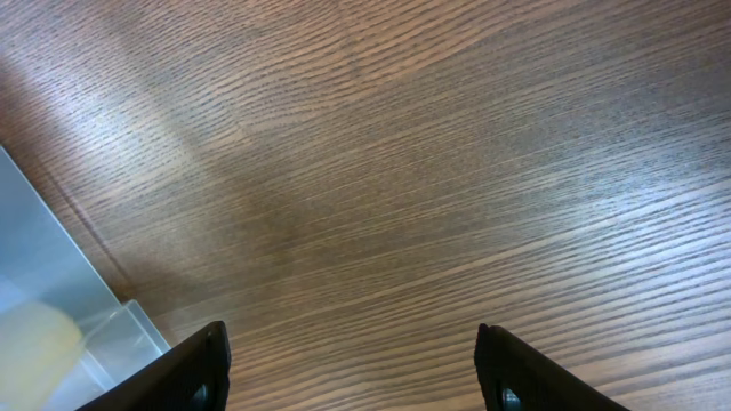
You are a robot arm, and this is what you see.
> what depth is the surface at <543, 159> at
approximately 20.5 centimeters
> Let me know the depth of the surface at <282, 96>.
approximately 20.3 centimeters
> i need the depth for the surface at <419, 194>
approximately 21.7 centimeters
